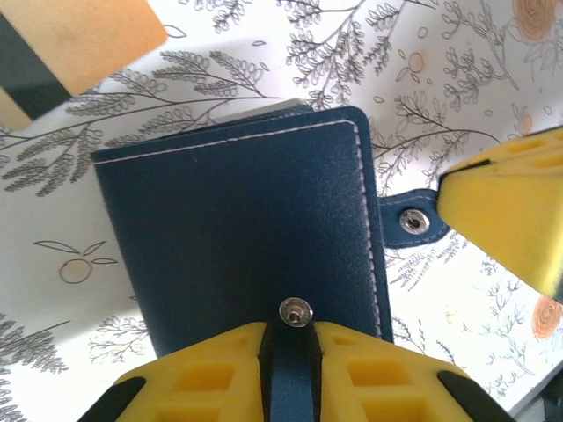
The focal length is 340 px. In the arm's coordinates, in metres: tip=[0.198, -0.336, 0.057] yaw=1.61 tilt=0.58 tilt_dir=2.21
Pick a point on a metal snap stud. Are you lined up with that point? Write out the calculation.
Metal snap stud: pixel (296, 310)
Going straight down, the gripper lands at: (287, 333)
Error right in the image ~ 0.002 m
Error up in the image ~ 0.007 m
Image right, in the arm's axes = (cos(yaw), sin(yaw)) = (cos(1.61), sin(1.61)) = (-0.039, 0.999)
Image up, in the arm's axes = (-sin(yaw), cos(yaw)) = (-0.999, -0.039)
Move = error right * image right + error up * image up = 0.002 * (-0.039, 0.999) + 0.007 * (-0.999, -0.039) = (-0.007, 0.002) m
Goal = tip + move = (0.198, -0.336) + (-0.007, 0.002) = (0.191, -0.334) m
Distance to move = sqrt((-0.007)**2 + 0.002**2) = 0.007 m
Lined up (within 0.02 m)? 0.007 < 0.02, so yes
